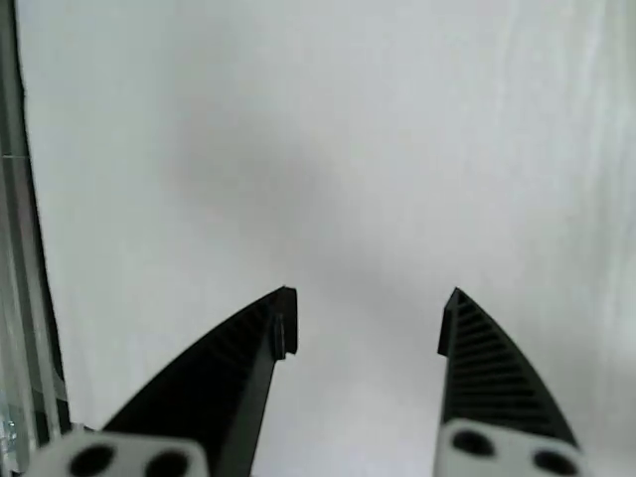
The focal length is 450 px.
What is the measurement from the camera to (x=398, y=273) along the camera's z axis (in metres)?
0.236

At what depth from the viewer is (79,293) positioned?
32.2 cm

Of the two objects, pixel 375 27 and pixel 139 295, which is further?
pixel 139 295

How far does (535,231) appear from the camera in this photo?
20.9 centimetres

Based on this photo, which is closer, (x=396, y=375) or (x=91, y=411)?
(x=396, y=375)

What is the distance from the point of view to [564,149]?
0.200m

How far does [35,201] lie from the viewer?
324mm

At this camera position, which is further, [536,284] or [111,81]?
[111,81]

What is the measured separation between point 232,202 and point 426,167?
0.112 metres

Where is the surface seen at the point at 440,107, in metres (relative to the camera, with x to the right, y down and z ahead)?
(0.063, -0.059, 0.216)

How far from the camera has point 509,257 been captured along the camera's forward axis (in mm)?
215

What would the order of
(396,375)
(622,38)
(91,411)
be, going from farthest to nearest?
(91,411) > (396,375) > (622,38)

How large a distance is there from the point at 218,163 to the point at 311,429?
16.7 centimetres

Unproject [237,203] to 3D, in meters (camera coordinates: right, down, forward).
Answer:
(-0.041, -0.017, 0.264)

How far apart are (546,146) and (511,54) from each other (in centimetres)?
4.4

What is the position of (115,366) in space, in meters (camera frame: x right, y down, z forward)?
(-0.135, 0.094, 0.320)

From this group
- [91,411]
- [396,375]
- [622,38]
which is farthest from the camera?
[91,411]

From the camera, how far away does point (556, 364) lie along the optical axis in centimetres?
21.3

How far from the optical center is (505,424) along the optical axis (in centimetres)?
7.9

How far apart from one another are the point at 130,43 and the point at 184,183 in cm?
9.0

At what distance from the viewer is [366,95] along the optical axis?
227 millimetres

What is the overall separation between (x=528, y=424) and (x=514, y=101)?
0.541 ft

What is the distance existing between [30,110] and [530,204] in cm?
31.8
